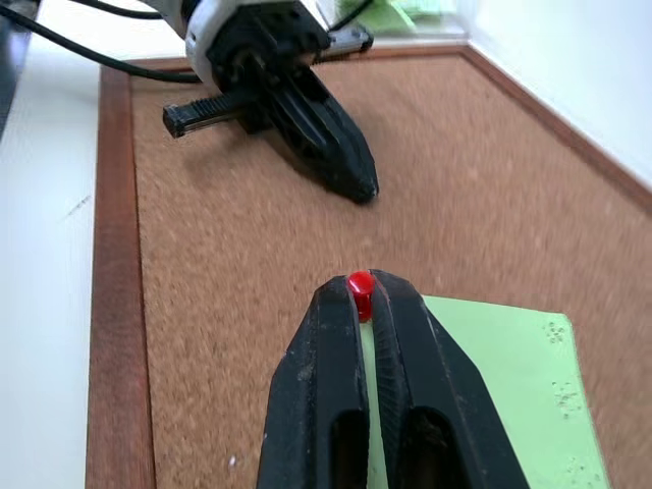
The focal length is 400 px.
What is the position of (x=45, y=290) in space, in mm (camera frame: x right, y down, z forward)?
(-110, 18, 159)

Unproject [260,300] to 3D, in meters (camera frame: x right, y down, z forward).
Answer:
(-0.023, 0.021, 0.156)

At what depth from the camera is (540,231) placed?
0.20m

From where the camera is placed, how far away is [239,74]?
196 millimetres

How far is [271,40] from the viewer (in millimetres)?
179

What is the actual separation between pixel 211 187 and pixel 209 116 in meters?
0.03

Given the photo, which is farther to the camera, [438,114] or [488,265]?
[438,114]

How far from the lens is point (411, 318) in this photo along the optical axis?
3.01 inches

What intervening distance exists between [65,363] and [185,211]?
77 millimetres

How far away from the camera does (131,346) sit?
0.448 ft

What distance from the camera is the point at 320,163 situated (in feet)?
0.64

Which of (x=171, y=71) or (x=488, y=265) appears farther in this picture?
(x=171, y=71)

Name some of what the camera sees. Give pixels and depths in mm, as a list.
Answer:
- red-headed pushpin [361,282]: 97 mm

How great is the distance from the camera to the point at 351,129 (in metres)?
0.20

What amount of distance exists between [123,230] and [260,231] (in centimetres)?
5.8

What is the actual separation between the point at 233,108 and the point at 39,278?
0.11 m

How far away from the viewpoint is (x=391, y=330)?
2.92 inches

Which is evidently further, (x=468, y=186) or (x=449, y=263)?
(x=468, y=186)
